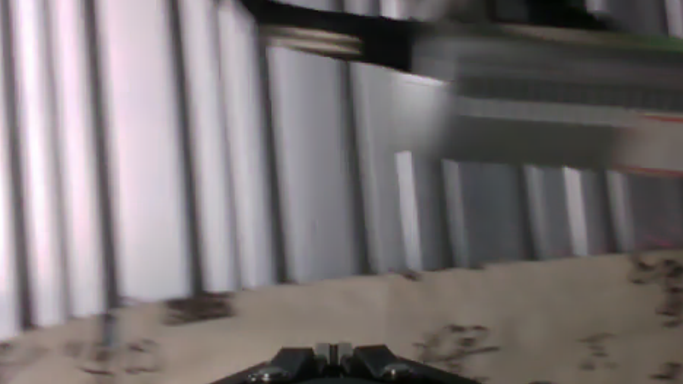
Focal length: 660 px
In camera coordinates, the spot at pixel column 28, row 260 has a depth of 311mm.
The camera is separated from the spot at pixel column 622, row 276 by 307mm.
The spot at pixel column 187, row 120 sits 314mm from the camera.
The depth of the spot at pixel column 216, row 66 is 314mm.
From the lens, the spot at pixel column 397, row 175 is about 314mm away.
